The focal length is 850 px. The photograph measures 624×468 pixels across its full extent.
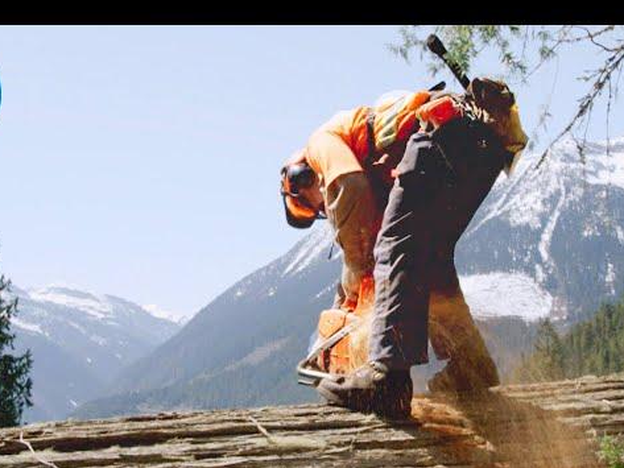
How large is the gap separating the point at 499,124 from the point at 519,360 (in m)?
1.00

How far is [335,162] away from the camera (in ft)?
10.5

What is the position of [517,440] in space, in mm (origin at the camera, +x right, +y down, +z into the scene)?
(680, 684, 2785)

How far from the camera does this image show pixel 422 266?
2.89 metres

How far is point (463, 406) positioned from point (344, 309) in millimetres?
647

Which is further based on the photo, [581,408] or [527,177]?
[527,177]

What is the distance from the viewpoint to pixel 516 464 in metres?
2.72

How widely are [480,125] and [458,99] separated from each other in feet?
0.43

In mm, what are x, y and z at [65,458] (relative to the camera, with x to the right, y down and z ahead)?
(-758, 689, 2568)

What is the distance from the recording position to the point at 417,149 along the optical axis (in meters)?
2.96

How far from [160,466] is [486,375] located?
4.47ft

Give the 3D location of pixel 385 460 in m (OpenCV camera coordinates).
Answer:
(0.23, 0.71, 2.62)

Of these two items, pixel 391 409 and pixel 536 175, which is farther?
pixel 536 175

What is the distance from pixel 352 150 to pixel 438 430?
3.70 feet

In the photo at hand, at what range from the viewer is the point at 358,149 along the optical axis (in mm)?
3286

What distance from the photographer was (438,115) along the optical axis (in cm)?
304

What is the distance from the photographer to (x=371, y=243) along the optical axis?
325 cm

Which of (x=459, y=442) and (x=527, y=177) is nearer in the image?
(x=459, y=442)

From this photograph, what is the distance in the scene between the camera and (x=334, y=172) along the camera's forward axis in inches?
126

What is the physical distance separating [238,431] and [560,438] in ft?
3.59

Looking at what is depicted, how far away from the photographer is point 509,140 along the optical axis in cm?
325
